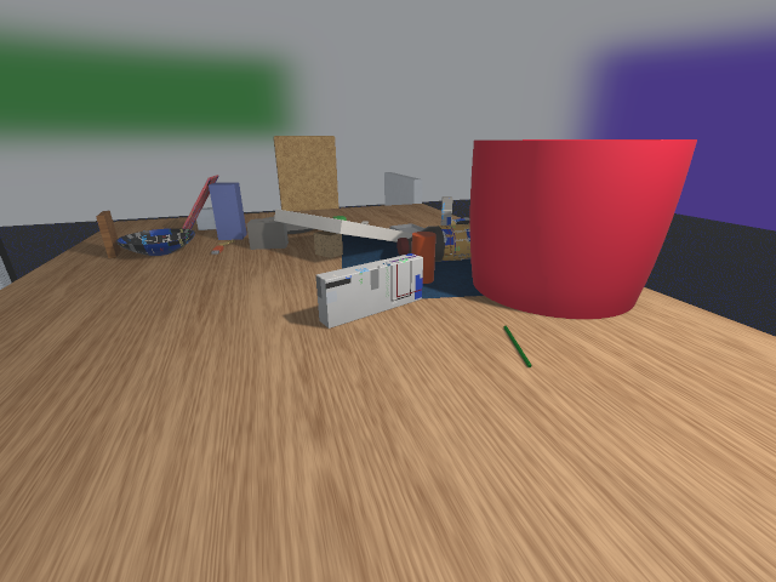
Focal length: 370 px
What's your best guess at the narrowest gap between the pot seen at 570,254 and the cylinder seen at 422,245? 5 cm
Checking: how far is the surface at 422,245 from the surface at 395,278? 10 cm
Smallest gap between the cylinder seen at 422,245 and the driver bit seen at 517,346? 16 cm
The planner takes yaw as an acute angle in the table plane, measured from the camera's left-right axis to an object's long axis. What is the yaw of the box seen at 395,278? 36°
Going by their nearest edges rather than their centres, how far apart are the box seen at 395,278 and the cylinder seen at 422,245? 4 cm
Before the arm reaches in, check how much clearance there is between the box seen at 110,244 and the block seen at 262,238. 24 cm
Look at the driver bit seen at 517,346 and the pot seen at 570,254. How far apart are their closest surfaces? 6 cm
